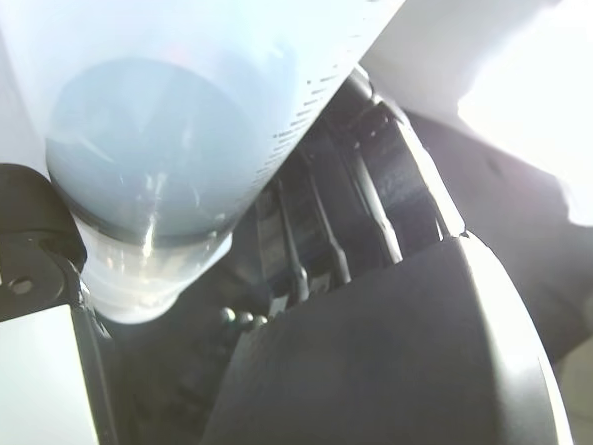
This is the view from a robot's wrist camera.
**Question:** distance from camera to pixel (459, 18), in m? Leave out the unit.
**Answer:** 0.387

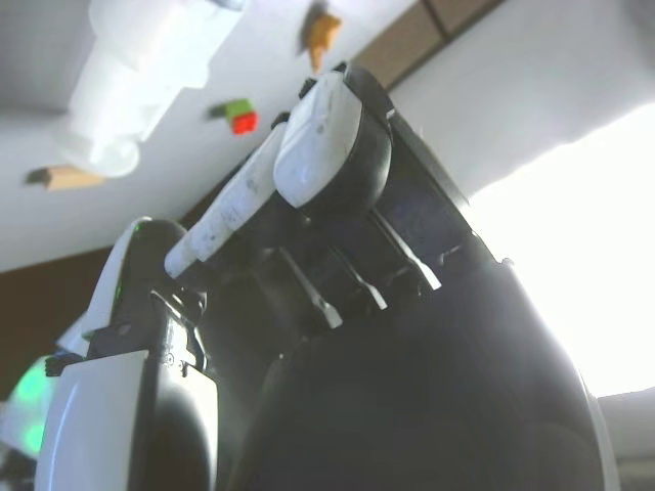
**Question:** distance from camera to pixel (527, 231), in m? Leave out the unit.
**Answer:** 0.607

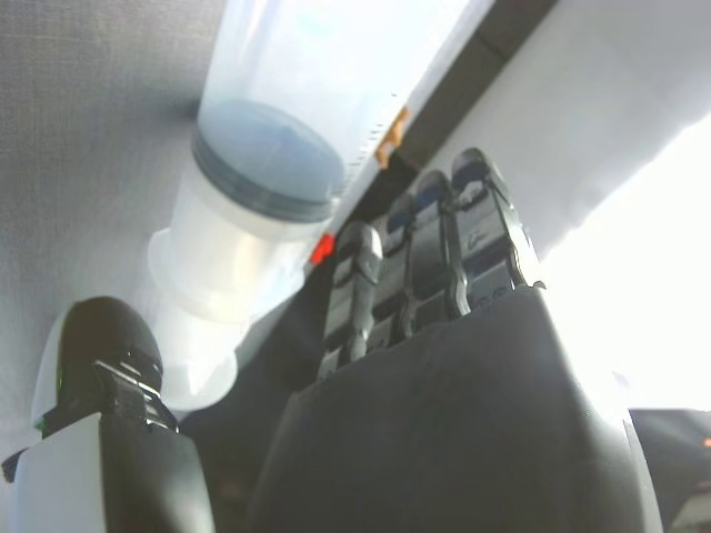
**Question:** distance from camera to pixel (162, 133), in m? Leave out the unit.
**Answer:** 0.149

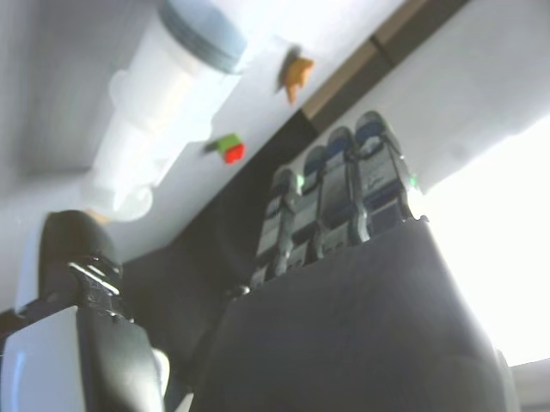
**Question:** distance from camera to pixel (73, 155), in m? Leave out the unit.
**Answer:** 0.281

